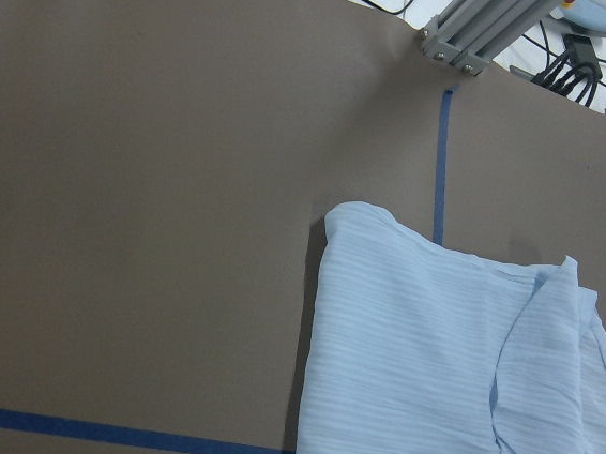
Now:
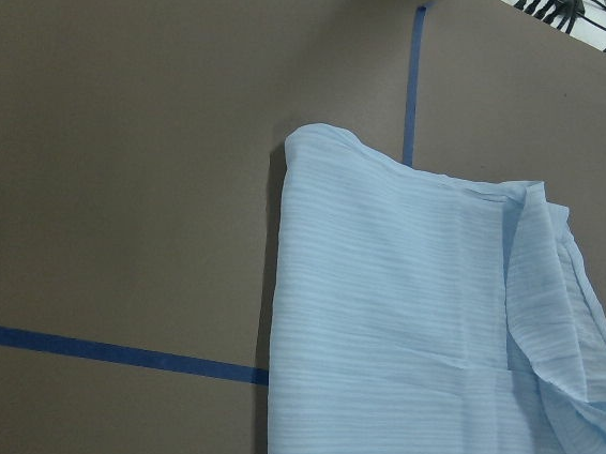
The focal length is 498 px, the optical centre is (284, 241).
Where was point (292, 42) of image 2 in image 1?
[329, 128]
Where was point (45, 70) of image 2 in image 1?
[106, 163]
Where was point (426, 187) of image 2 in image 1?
[455, 264]
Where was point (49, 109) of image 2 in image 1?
[109, 201]
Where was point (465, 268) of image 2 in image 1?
[493, 344]
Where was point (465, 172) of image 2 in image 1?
[491, 248]
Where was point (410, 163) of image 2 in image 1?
[441, 241]
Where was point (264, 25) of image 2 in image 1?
[304, 113]
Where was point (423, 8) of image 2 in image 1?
[450, 91]
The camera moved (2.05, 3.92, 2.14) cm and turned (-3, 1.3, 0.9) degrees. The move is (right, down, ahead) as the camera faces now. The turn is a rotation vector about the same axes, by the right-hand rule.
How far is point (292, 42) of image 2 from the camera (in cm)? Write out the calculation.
Match in image 1: (329, 128)
Lens distortion: small
With the camera's turn undone = (329, 128) rotated by (3, -1.3, -0.9) degrees = (316, 100)
Shift in y = 100 - 42 = 58 px
Pixels from centre = 100 - 241 = -141 px
Depth = (focal length * move down - pixels from centre * move ahead) / shift = (498 * 3.92 - (-141) * 2.14) / 58 = (1952.16 - (-301.74)) / 58 = 2253.9 / 58 = 38.9 cm
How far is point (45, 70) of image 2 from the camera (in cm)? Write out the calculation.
Match in image 1: (106, 163)
Lens distortion: small
With the camera's turn undone = (106, 163) rotated by (3, -1.3, -0.9) degrees = (90, 138)
Shift in y = 138 - 70 = 68 px
Pixels from centre = 138 - 241 = -103 px
Depth = (focal length * move down - pixels from centre * move ahead) / shift = (498 * 3.92 - (-103) * 2.14) / 68 = (1952.16 - (-220.42)) / 68 = 2172.58 / 68 = 31.9 cm
